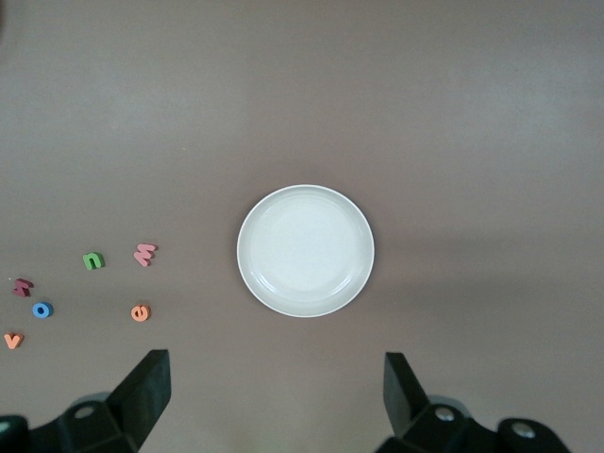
beige plate position in the image:
(304, 251)
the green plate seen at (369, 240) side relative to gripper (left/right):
Not in frame.
